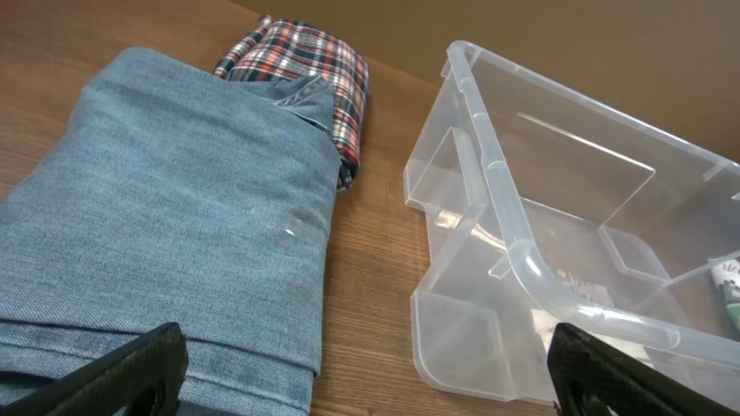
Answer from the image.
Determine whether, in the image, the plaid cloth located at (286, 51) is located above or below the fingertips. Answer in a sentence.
The plaid cloth located at (286, 51) appears above the fingertips in the image.
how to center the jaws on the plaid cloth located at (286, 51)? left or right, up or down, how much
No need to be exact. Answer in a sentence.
For the TCP to aim directly at the plaid cloth, the required in-plane correction is 0.09 meters to the left and 0.05 meters up.
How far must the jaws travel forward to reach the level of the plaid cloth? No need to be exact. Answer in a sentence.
The plaid cloth lies ahead of the gripper tips, along the gripper axis, by 0.33 meters.
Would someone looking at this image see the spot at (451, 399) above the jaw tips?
No.
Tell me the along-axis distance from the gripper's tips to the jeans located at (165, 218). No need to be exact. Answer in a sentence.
In the pointing direction, the distance still to close between the jaws and the jeans is 0.12 meters.
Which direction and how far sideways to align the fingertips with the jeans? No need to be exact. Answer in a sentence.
With respect to the gripper tips, the lateral displacement of the jeans is 0.12 meters to the left.
